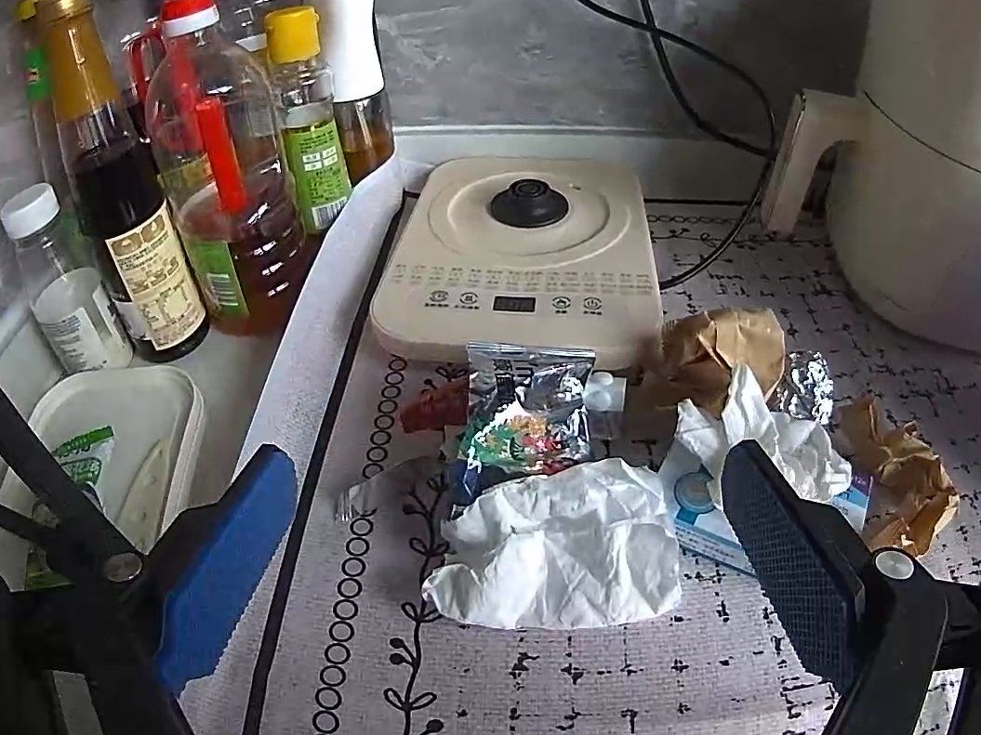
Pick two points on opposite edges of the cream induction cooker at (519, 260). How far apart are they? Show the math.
Real size ≈ 17.2 cm
Edge pixels: (390, 255), (655, 266)
Size in the image = √((655 − 390)² + (266 − 255)²) = 265 px
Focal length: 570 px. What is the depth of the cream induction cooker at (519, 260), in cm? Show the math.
Depth = focal length × real size / size in the image = 570 × 17.2 / 265 = 37.0 cm
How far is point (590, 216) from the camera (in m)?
0.40
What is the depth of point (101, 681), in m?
0.04
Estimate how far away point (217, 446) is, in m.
0.28
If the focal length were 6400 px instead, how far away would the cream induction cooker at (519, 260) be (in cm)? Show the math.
Depth = focal length × real size / size in the image = 6400 × 17.2 / 265 = 415.4 cm
